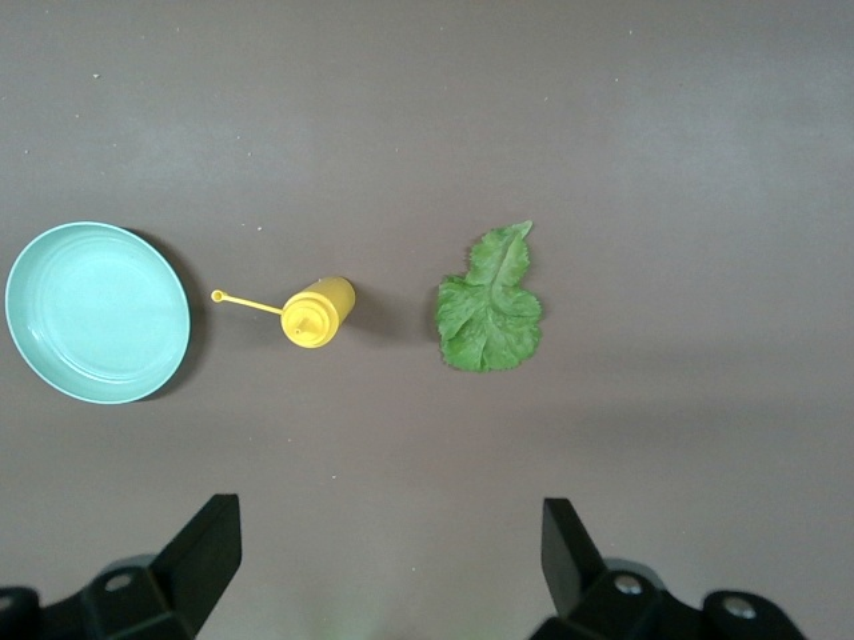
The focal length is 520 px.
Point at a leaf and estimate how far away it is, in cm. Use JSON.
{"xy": [487, 316], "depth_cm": 55.5}
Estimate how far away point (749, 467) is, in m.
0.592
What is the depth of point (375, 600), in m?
0.634
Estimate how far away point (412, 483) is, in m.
0.604
